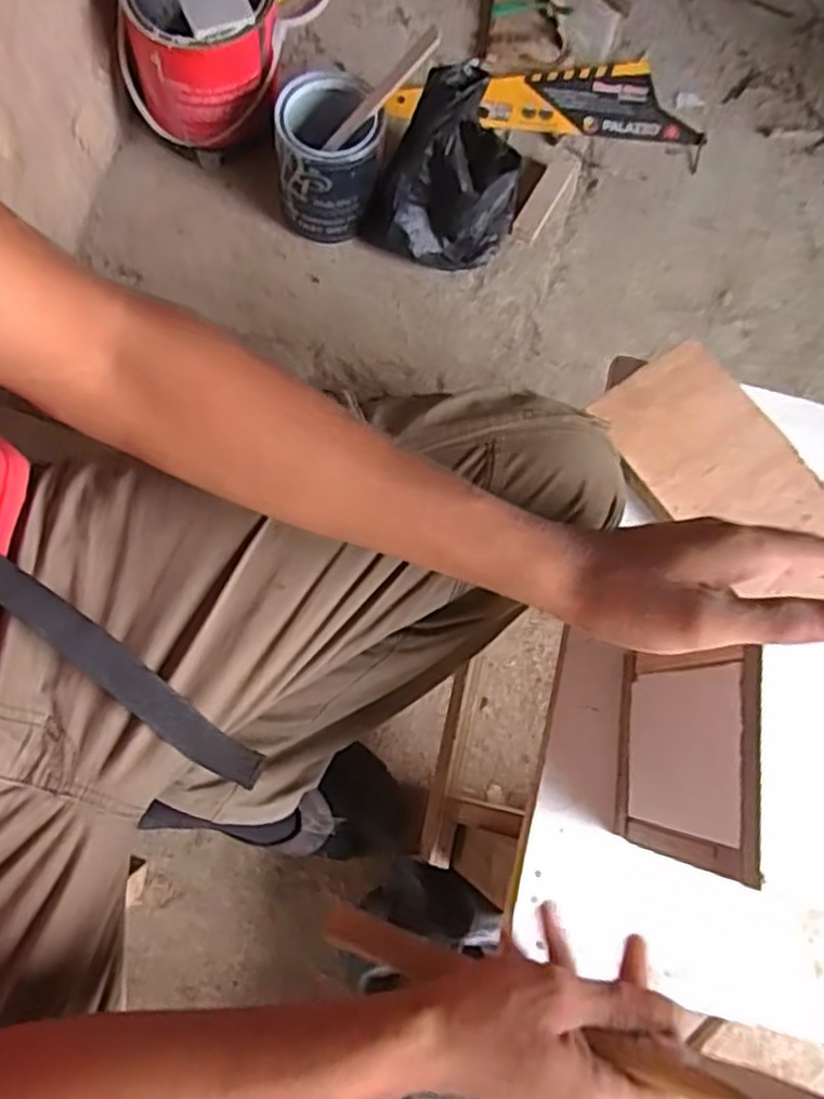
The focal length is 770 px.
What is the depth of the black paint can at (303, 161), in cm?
80.3
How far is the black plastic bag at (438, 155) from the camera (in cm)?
80.0
